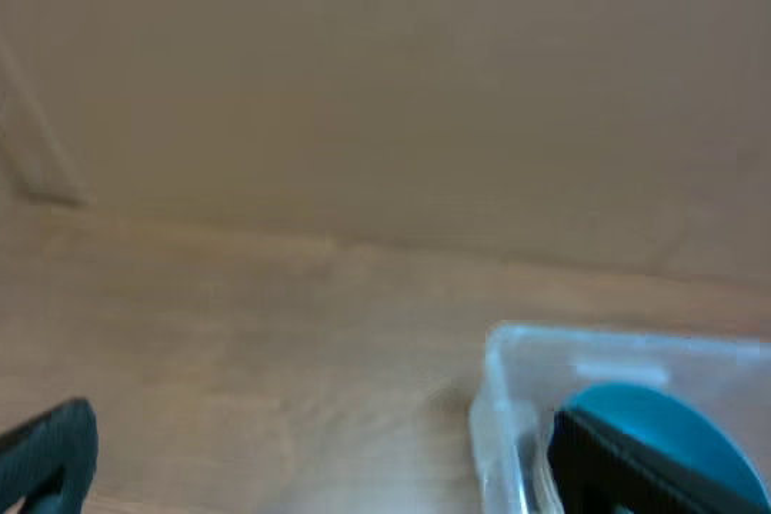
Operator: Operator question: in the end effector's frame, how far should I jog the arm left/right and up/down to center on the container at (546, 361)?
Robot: 20.4 cm right; 20.4 cm down.
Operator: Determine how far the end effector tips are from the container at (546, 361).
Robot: Approximately 39.8 cm.
